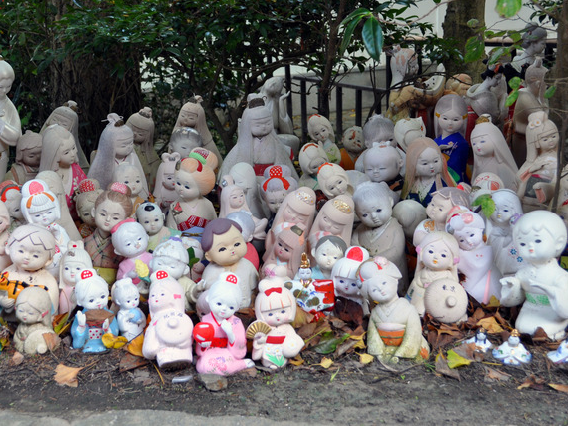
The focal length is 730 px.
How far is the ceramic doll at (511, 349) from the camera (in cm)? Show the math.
Endpoints: (493, 358), (519, 334)
Actual size ≈ 17.9 cm
Size in pixels = sqrt((519 - 493)^2 + (358 - 334)^2) = 35 px
Depth = focal length * actual size / size in pixels = 730 * 17.9 / 35 = 373.3 cm
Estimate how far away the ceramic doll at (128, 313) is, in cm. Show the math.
Endpoints: (122, 278), (135, 338)
Actual size ≈ 33.6 cm
Size in pixels = sqrt((135 - 122)^2 + (338 - 278)^2) = 61 px
Depth = focal length * actual size / size in pixels = 730 * 33.6 / 61 = 402.1 cm
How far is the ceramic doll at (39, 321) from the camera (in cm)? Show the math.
Endpoints: (36, 286), (36, 354)
Actual size ≈ 37.4 cm
Size in pixels = 354 - 286 = 68 px
Depth = focal length * actual size / size in pixels = 730 * 37.4 / 68 = 401.5 cm
